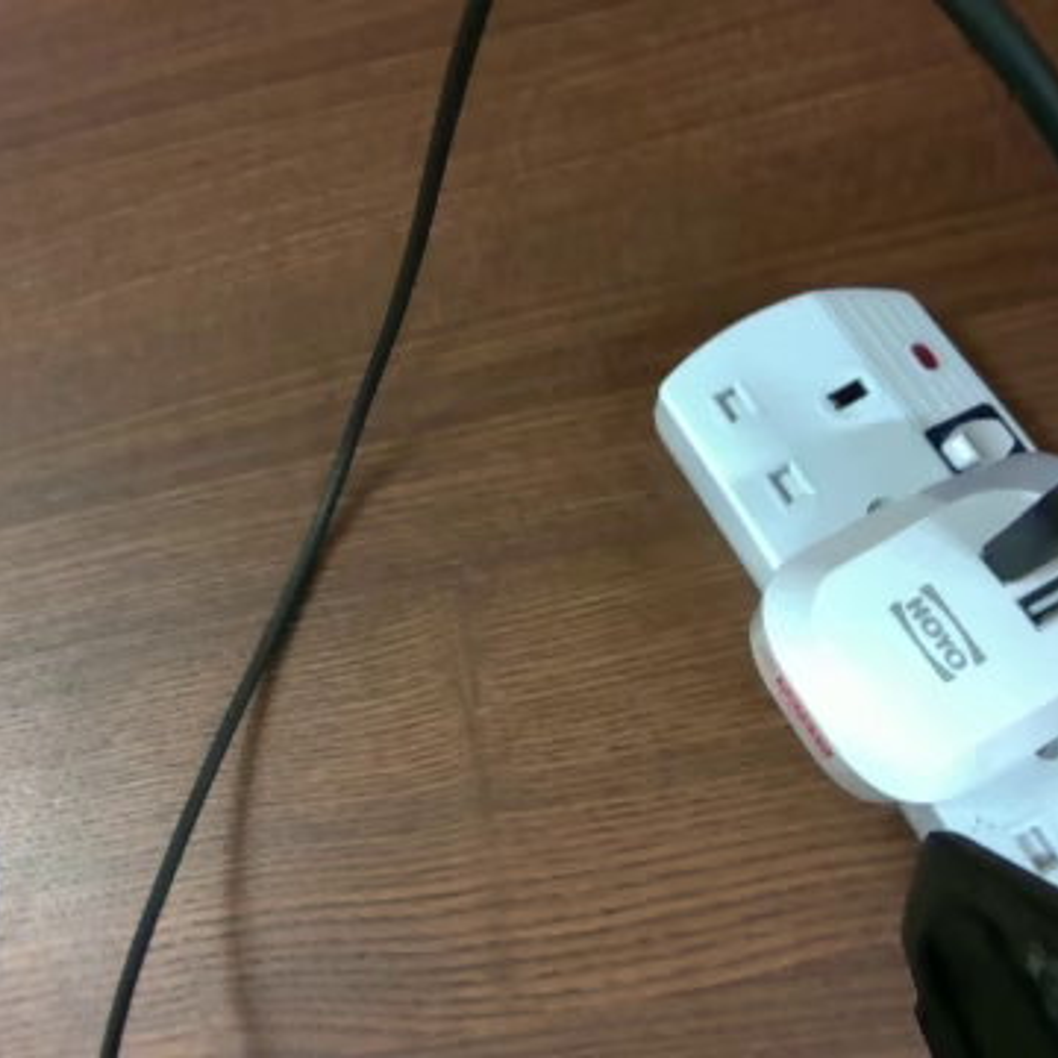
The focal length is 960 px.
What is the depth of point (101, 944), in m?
0.236
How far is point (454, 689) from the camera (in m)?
0.236
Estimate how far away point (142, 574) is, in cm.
26.1
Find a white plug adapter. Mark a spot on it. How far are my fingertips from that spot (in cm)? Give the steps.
Where the fingertips would meet: at (447, 877), depth ~ 9.5 cm
White plug adapter: at (938, 665), depth ~ 16.3 cm
Forward = object depth - fingertip depth = 16.3 - 9.5 = 6.8 cm
Right of the fingertips ~ 8.4 cm
Down from the fingertips ~ -1.1 cm
Total distance = sqrt(forward**2 + right**2 + down**2) = sqrt(6.8**2 + 8.4**2 + (-1.1)**2) = 10.9 cm
